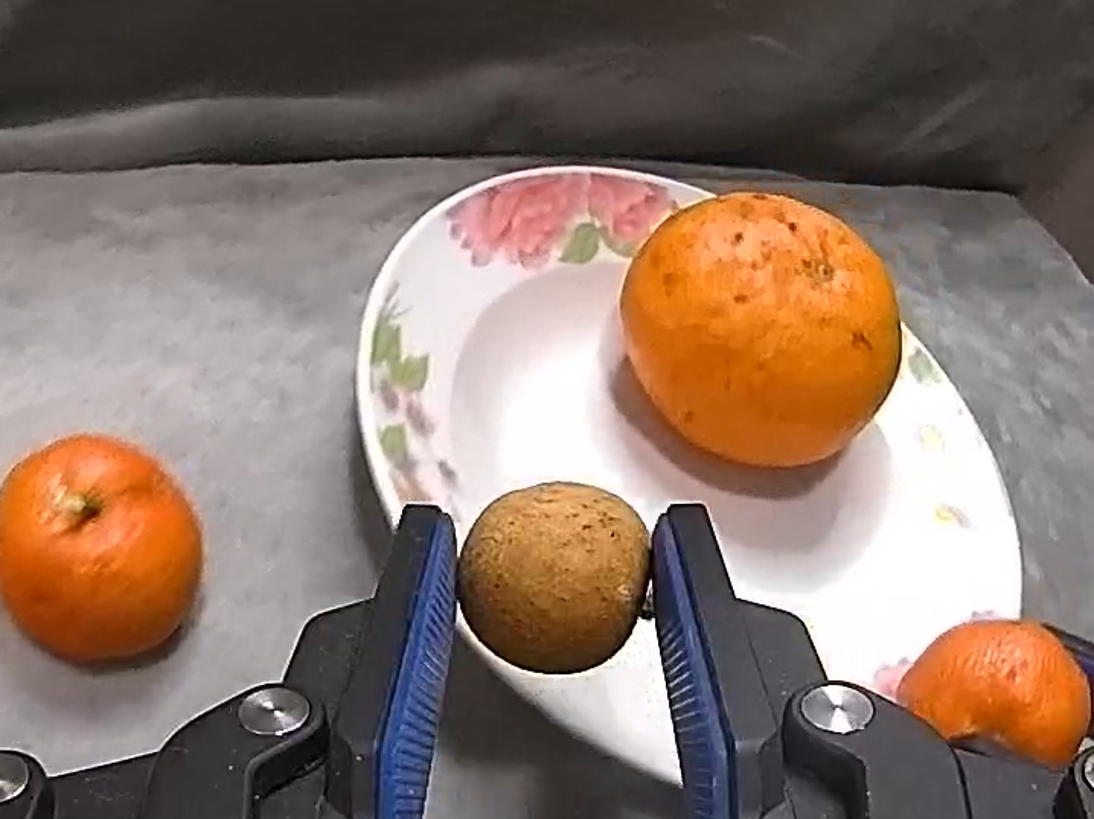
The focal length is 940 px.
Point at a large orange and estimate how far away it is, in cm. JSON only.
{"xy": [758, 328], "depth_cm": 21.2}
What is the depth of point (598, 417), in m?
0.242
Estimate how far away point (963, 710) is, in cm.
14.0
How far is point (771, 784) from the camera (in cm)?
7.3
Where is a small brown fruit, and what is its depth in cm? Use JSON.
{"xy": [555, 573], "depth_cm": 11.8}
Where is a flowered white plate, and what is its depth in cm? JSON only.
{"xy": [511, 349], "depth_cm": 23.6}
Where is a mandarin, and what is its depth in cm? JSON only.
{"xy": [90, 544], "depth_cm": 14.0}
